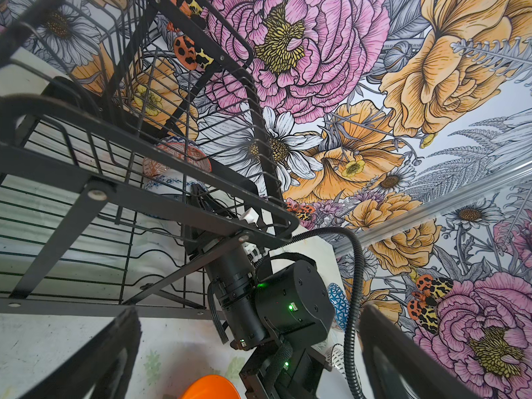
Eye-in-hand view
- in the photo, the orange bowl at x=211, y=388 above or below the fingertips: below
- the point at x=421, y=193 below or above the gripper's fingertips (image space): above
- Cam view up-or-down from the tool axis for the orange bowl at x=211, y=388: down
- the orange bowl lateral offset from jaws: left: 5.3 cm
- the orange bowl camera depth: 28.8 cm
